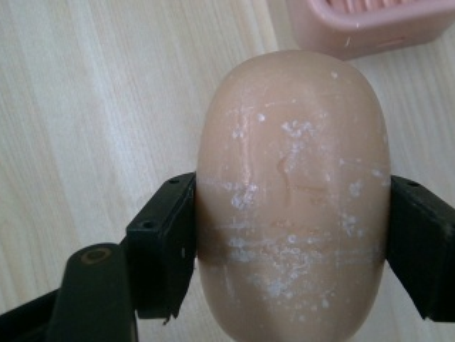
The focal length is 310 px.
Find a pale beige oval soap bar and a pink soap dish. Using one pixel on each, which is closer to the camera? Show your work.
Pale beige oval soap bar: at (293, 185), depth ≈ 6.9 cm
Pink soap dish: at (347, 29), depth ≈ 13.0 cm
Compare the depths: 6.9 < 13.0
Closer to the camera: pale beige oval soap bar
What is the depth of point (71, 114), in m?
0.16
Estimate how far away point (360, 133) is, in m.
0.07
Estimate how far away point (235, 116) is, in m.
0.07
